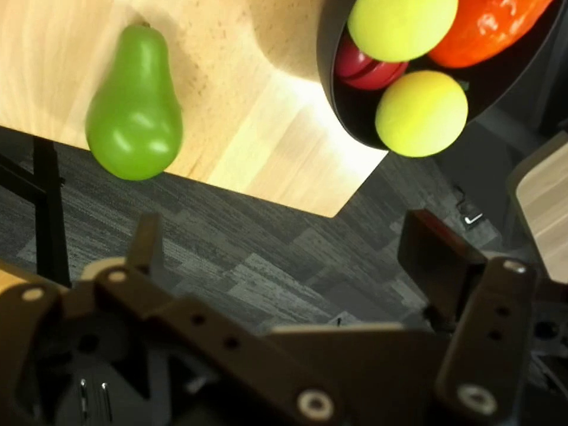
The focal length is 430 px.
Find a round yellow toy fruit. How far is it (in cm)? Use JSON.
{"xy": [422, 110], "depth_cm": 27.9}
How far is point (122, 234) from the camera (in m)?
1.55
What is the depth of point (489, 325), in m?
0.09
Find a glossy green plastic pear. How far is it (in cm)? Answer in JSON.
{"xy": [133, 123], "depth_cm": 25.8}
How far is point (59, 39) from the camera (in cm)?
26.5
